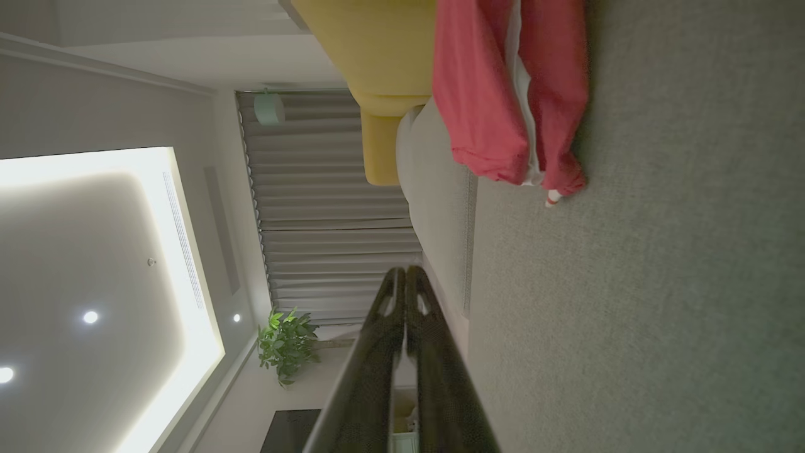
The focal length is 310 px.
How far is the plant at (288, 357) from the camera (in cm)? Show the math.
Physical size ≈ 74.4 cm
Edge pixels: (287, 315), (290, 384)
Size in pixels = sqrt((290 - 287)^2 + (384 - 315)^2) = 69 px
Distance from the camera = focal length * physical size / size in pixels = 310 * 74.4 / 69 = 334.3 cm
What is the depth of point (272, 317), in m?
3.633
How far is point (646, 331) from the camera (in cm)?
13.2
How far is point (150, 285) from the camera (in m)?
2.634
